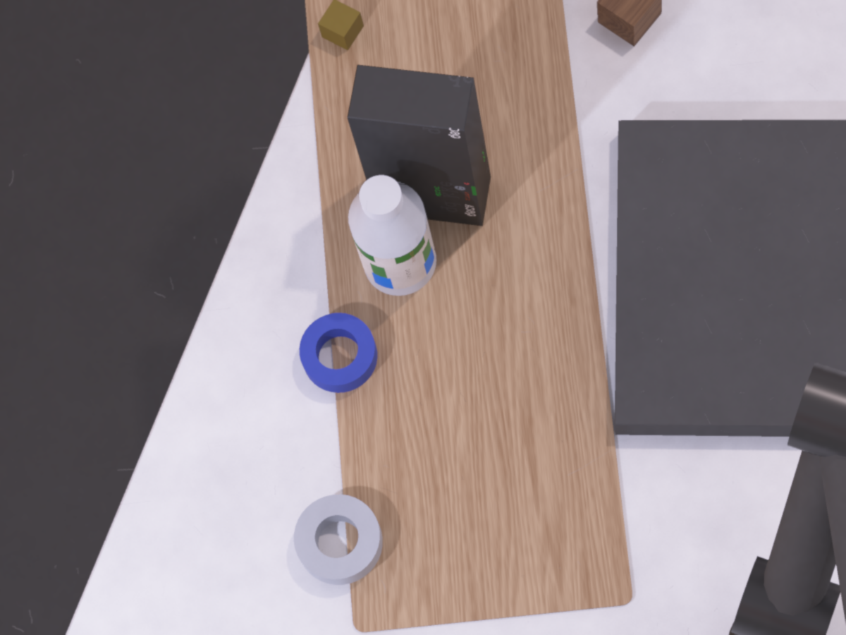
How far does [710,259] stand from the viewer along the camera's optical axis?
173.4 cm

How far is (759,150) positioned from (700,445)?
0.751ft

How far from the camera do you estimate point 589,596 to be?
1685 millimetres

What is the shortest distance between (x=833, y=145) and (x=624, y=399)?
0.253 m

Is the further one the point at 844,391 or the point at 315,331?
the point at 315,331

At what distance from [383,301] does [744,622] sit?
1.380 feet

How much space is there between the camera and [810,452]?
1.393 meters

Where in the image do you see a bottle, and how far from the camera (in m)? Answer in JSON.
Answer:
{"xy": [392, 236], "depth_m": 1.677}

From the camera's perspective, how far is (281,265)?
1.794 m

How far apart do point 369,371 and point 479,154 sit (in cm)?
18.2

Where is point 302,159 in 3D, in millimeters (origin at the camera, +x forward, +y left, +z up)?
(1822, 94, 123)

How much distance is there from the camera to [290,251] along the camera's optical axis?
1.798 m

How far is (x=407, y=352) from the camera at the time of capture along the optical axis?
5.771 feet

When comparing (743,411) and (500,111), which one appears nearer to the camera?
(743,411)

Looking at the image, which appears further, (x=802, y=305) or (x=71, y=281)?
(x=71, y=281)

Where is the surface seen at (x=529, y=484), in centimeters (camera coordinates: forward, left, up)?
(171.7, -7.8, -12.3)

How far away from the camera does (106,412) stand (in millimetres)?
2541

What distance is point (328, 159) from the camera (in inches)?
71.53
